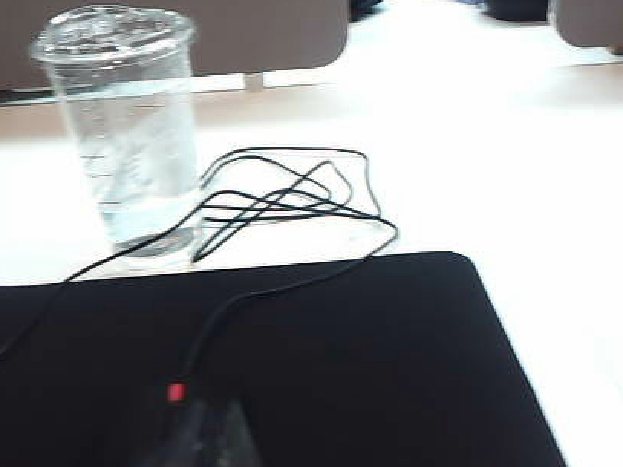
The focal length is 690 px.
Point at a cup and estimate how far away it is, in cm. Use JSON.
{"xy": [114, 58], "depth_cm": 37.8}
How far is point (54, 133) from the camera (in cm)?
66.2
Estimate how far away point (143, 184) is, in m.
0.421
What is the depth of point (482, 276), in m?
0.404
